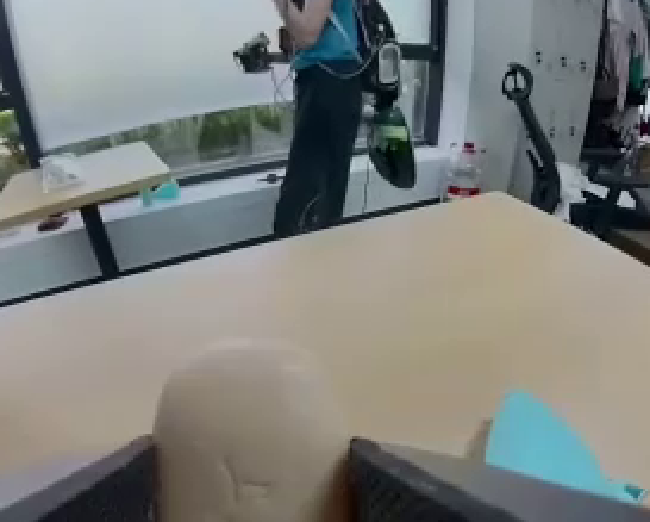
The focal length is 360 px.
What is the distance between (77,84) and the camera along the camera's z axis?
1454 millimetres

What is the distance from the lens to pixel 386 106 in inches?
57.31

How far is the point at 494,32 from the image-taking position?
6.427 feet

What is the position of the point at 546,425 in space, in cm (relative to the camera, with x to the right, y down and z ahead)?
(16.0, 11.3, 22.9)

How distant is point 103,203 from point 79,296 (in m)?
1.642

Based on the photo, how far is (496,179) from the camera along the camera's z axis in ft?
7.529

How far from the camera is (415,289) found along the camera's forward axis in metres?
0.470

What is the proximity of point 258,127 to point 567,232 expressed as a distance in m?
1.849

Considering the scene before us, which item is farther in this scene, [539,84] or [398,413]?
[539,84]

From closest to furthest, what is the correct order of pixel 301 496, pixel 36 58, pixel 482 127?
pixel 301 496, pixel 36 58, pixel 482 127

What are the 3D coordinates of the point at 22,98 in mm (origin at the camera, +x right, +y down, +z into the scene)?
(-1449, -825, 1293)

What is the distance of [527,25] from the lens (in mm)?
1760

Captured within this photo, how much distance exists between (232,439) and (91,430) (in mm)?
286

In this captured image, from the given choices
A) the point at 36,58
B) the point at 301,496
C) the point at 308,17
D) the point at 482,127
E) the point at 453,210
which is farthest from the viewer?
the point at 482,127

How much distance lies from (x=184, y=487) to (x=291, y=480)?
0.093 feet

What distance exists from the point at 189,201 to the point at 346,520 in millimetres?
1861

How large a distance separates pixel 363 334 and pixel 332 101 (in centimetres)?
110.2

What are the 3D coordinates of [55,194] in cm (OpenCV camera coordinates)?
(-83.3, -21.8, 92.0)

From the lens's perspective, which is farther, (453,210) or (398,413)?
(453,210)

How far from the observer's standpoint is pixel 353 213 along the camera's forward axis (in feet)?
7.593

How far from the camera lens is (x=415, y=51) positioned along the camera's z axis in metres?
2.301

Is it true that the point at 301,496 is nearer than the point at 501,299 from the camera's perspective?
Yes

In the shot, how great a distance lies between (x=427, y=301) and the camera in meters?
0.450
